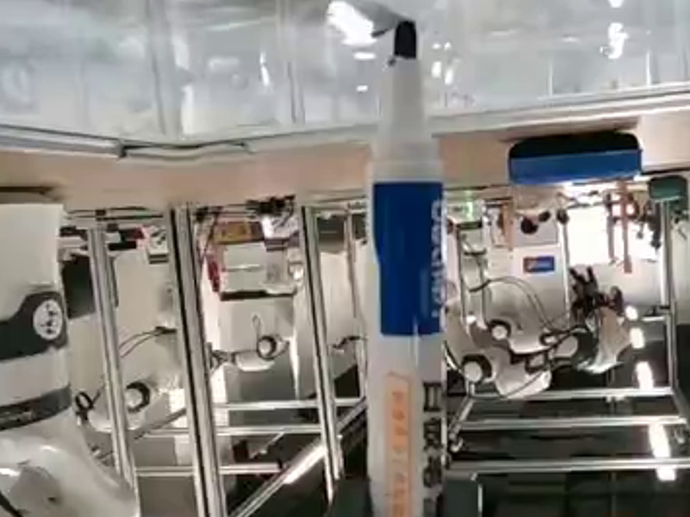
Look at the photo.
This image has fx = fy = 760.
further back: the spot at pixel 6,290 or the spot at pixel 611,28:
the spot at pixel 6,290
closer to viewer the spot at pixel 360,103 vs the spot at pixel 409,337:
the spot at pixel 409,337
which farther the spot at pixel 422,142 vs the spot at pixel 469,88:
the spot at pixel 469,88
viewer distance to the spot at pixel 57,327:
30.0 inches
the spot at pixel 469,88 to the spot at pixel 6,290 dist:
23.2 inches
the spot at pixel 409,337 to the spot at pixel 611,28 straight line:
3.7 inches
